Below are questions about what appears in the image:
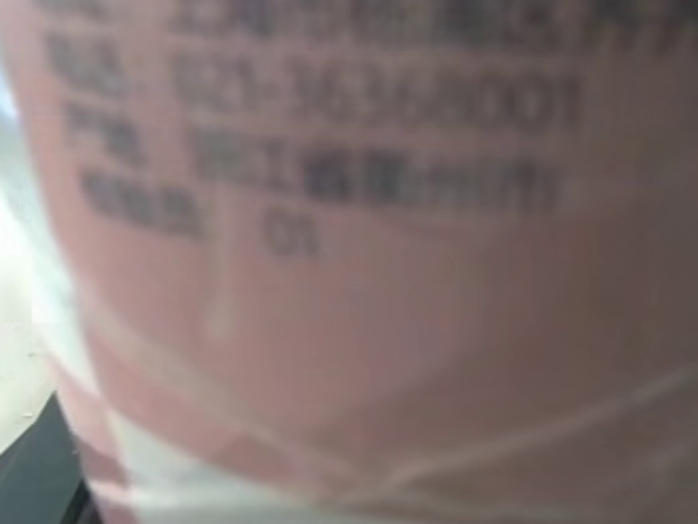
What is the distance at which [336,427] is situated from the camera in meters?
0.048

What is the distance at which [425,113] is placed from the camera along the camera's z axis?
4.1 centimetres

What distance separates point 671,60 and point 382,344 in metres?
0.021

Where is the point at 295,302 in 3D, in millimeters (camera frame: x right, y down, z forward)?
(-3, 2, 47)

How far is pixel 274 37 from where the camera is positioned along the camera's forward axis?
4.2cm

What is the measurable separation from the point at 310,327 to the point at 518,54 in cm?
1.8

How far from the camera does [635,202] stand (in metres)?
0.040

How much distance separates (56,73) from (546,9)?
2.7cm

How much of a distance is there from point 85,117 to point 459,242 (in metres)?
0.022

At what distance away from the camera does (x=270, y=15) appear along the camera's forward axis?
41 millimetres

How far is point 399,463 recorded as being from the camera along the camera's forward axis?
0.048 m

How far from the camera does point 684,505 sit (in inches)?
1.79

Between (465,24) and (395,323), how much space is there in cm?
1.6

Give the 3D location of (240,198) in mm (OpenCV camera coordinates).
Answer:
(-6, -3, 45)

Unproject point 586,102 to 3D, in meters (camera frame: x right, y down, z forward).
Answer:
(0.011, -0.008, 0.039)

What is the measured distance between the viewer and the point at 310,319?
1.83 inches

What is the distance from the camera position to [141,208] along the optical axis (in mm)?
49
